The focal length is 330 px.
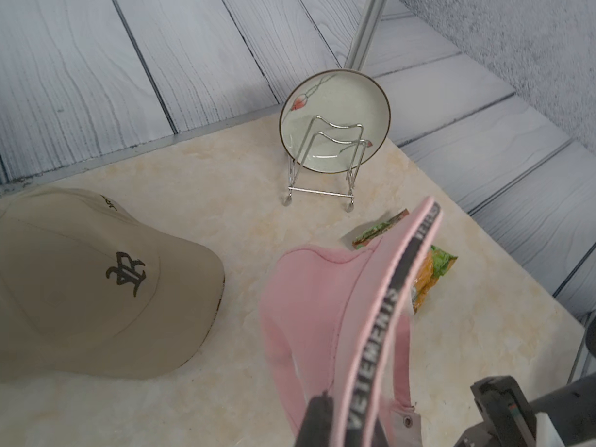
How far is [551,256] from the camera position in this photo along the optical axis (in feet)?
1.980

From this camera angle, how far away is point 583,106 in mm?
492

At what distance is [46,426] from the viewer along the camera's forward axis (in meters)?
0.332

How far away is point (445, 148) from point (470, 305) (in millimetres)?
314

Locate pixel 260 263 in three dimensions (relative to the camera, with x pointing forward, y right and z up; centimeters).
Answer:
(47.8, -5.1, -5.5)

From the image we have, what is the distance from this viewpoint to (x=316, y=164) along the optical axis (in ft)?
1.787

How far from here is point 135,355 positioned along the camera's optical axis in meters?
0.364

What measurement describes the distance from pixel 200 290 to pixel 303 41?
18.48 inches

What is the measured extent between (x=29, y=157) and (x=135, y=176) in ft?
0.384

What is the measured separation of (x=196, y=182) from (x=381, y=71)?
18.08 inches

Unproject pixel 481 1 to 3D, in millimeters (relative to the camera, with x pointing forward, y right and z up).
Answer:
(544, 326, 368)

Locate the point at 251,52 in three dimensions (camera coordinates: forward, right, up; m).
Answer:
(0.569, -0.076, 0.274)

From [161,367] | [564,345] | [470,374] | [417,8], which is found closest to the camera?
[161,367]

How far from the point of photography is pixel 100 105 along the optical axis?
47.1 centimetres

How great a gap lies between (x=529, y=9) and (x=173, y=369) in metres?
0.713

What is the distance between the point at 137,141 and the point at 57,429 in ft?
1.186

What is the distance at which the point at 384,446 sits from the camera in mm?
71

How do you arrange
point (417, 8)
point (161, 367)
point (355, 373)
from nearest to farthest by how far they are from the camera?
point (355, 373), point (161, 367), point (417, 8)

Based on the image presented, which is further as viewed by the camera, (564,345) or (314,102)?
(564,345)

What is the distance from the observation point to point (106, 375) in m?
0.356

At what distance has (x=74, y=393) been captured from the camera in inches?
13.78

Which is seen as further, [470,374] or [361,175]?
[361,175]
